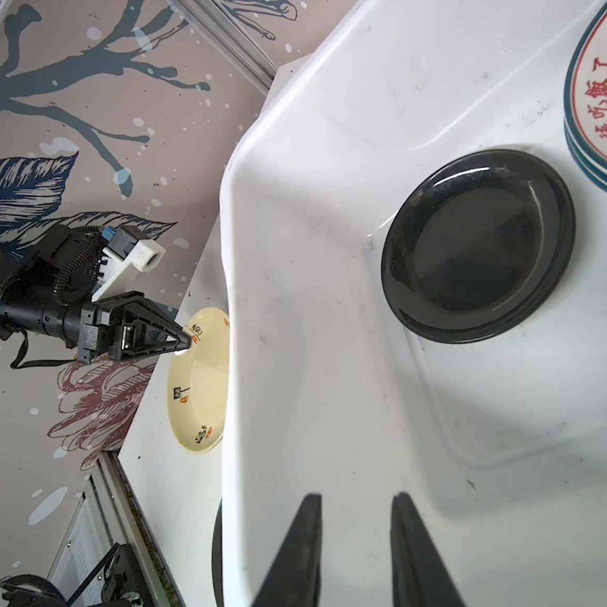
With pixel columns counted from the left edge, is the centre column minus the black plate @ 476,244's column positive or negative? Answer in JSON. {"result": "negative"}
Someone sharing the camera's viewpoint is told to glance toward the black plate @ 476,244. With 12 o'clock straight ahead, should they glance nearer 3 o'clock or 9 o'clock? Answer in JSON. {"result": "3 o'clock"}
